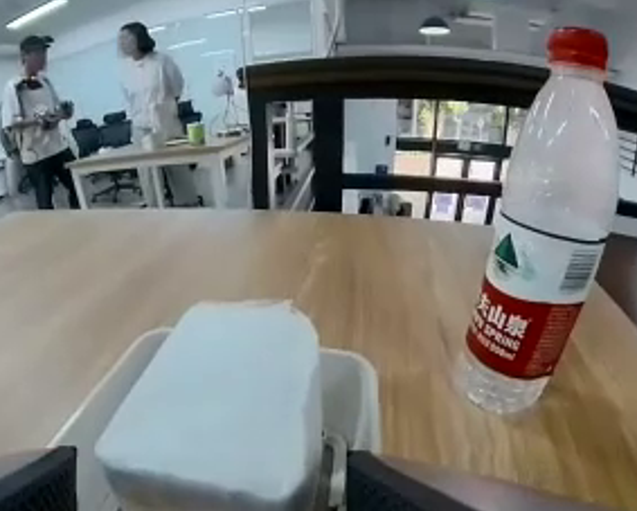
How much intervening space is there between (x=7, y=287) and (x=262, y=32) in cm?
527.8

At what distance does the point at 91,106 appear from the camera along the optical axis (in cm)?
479.1

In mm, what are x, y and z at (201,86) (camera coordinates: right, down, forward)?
(-1621, -2606, 4738)

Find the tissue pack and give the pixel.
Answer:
[217,462]

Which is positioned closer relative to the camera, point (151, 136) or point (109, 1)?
point (151, 136)

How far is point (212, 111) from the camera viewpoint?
4875 mm

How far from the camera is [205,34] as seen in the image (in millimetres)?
4464

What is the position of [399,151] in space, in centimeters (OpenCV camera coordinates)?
(175.9, -217.7, 746.6)

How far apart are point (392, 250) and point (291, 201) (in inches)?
119.26

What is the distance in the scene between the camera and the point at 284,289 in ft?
1.18

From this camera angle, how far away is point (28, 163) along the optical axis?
186.8cm

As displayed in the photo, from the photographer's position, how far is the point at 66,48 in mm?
4378

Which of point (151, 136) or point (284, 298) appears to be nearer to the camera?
point (284, 298)

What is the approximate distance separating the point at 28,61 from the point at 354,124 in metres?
5.74

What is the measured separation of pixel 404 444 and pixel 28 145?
2.80 metres

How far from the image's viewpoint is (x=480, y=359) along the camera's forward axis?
0.22 metres

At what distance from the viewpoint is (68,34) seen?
427.7 cm

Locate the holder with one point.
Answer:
(354, 383)

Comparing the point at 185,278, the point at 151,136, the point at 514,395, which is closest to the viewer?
the point at 514,395
